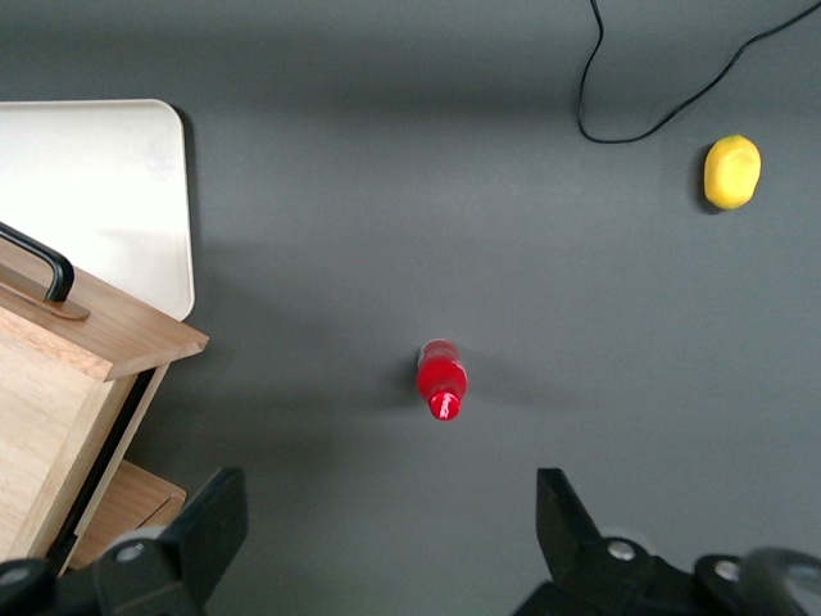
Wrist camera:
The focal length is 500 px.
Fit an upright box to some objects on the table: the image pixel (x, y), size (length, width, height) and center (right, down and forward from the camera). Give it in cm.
red bottle: [441, 377]; [4.8, 4.0, 18.9]; [3.2, 6.6, 52.5] cm
yellow lemon: [733, 163]; [7.9, 5.0, 4.3]; [36.6, -15.7, 56.6] cm

